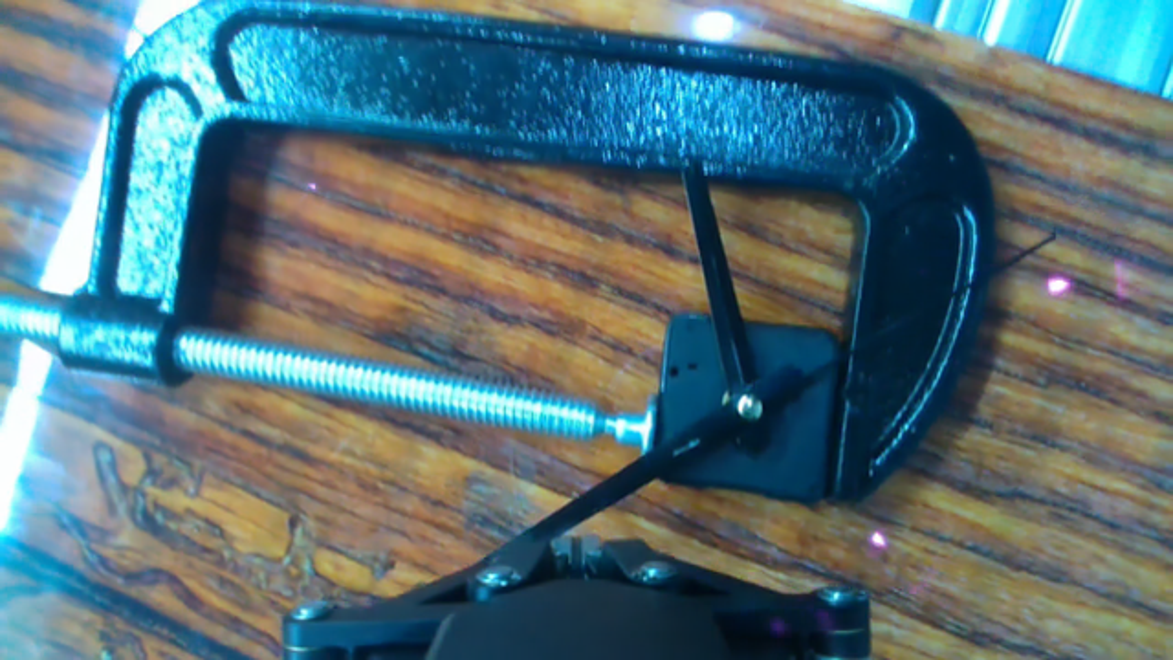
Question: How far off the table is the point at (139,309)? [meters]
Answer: Its height is 0.023 meters.

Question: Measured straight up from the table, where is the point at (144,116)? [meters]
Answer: Its height is 0.016 meters.

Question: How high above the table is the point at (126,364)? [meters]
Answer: It's 0.026 meters up.

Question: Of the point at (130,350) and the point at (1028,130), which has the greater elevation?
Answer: The point at (130,350) is higher.

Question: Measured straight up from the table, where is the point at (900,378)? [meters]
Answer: It's 0.017 meters up.

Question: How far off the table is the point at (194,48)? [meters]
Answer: It's 0.016 meters up.

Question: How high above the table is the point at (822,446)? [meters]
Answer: Its height is 0.024 meters.

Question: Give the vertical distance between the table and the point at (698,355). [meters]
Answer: It's 0.021 meters up.

